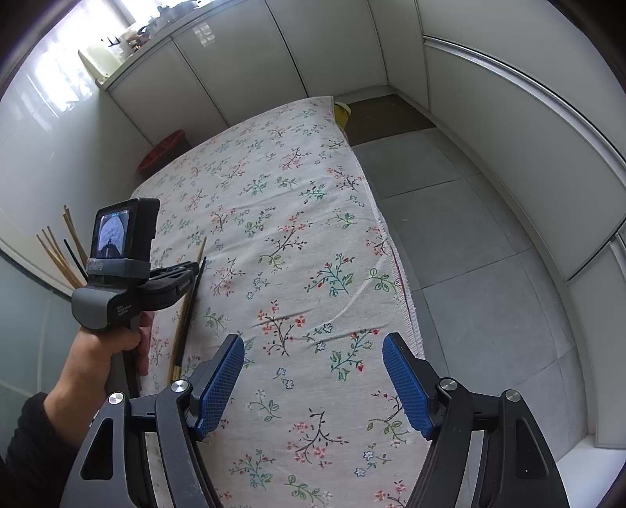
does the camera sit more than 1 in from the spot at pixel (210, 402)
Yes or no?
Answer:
yes
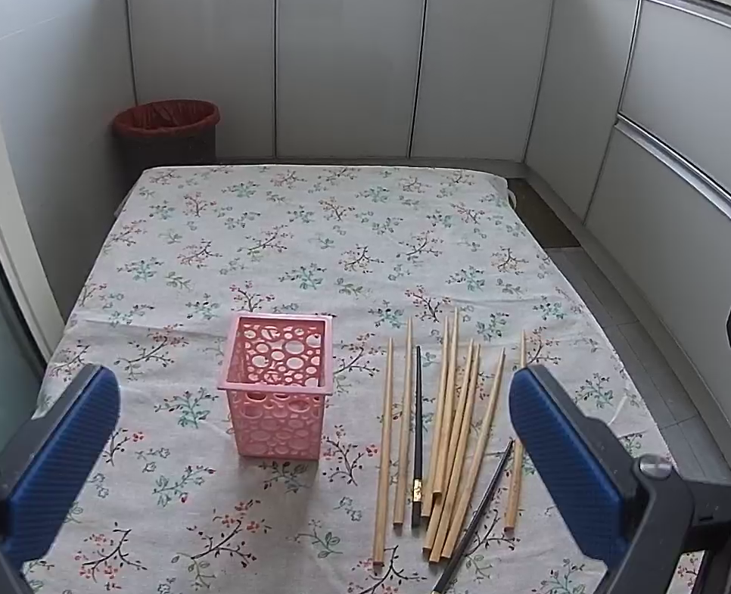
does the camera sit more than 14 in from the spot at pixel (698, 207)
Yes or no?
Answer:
yes
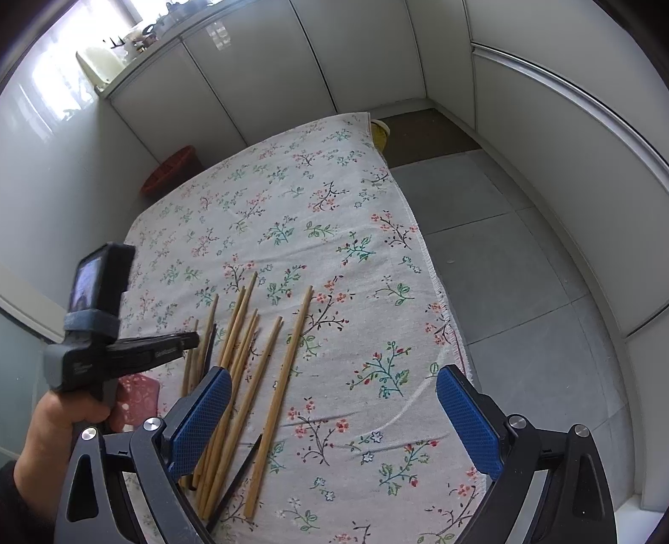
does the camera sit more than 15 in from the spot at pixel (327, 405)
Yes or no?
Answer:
no
